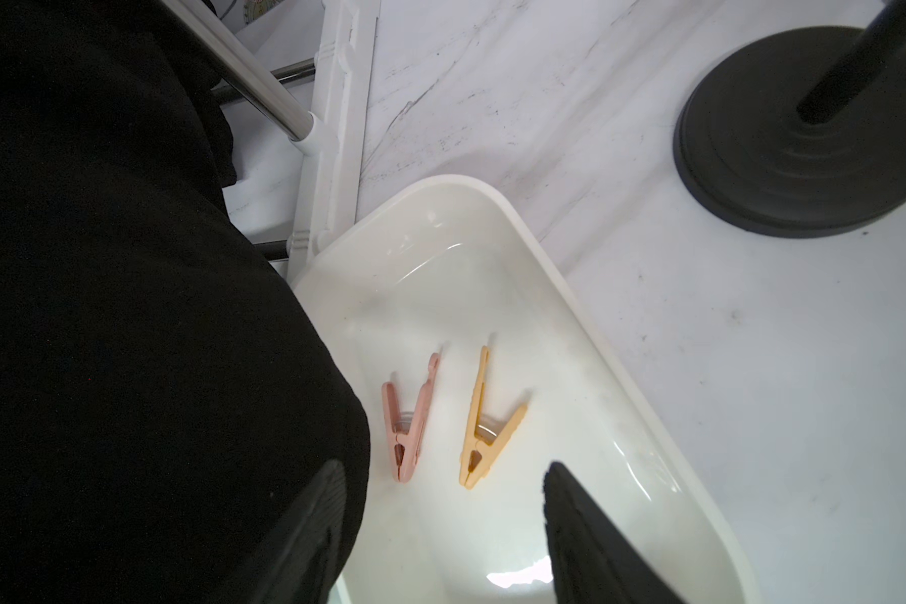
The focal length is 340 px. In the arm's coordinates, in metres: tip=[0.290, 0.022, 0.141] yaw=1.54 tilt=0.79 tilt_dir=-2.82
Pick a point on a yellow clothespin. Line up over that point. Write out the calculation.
Yellow clothespin: pixel (483, 425)
Where the gripper would land: (507, 435)
Offset right in the image ≈ -0.016 m
Offset up in the image ≈ 0.005 m
Image right, in the arm's axes = (cos(yaw), sin(yaw)) = (cos(1.54), sin(1.54)) = (0.031, 1.000)
Image up, in the arm's axes = (-sin(yaw), cos(yaw)) = (-1.000, 0.031)
Move = offset right · image right + offset up · image up = -0.016 · (0.031, 1.000) + 0.005 · (-1.000, 0.031) = (-0.005, -0.016) m
New position = tip + move = (0.290, 0.022) + (-0.005, -0.016) = (0.285, 0.006) m
Distance to move = √((-0.005)² + (-0.016)²) = 0.017 m
Already lined up (within 0.02 m)? 0.017 < 0.02, so yes
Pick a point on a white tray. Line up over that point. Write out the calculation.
White tray: pixel (513, 293)
Where the gripper would land: (507, 435)
Offset right in the image ≈ 0.007 m
Offset up in the image ≈ 0.081 m
Image right, in the arm's axes = (cos(yaw), sin(yaw)) = (cos(1.54), sin(1.54)) = (0.031, 1.000)
Image up, in the arm's axes = (-sin(yaw), cos(yaw)) = (-1.000, 0.031)
Move = offset right · image right + offset up · image up = 0.007 · (0.031, 1.000) + 0.081 · (-1.000, 0.031) = (-0.081, 0.010) m
New position = tip + move = (0.290, 0.022) + (-0.081, 0.010) = (0.209, 0.032) m
Distance to move = √((-0.081)² + 0.010²) = 0.082 m
Already lined up (within 0.02 m)? 0.082 ≥ 0.02, so no
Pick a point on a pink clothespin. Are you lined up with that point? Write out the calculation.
Pink clothespin: pixel (409, 445)
Where the gripper would land: (507, 435)
Offset right in the image ≈ -0.064 m
Offset up in the image ≈ -0.009 m
Image right, in the arm's axes = (cos(yaw), sin(yaw)) = (cos(1.54), sin(1.54)) = (0.031, 1.000)
Image up, in the arm's axes = (-sin(yaw), cos(yaw)) = (-1.000, 0.031)
Move = offset right · image right + offset up · image up = -0.064 · (0.031, 1.000) + (-0.009) · (-1.000, 0.031) = (0.007, -0.064) m
New position = tip + move = (0.290, 0.022) + (0.007, -0.064) = (0.297, -0.042) m
Distance to move = √(0.007² + (-0.064)²) = 0.064 m
Lined up (within 0.02 m)? 0.064 ≥ 0.02, so no
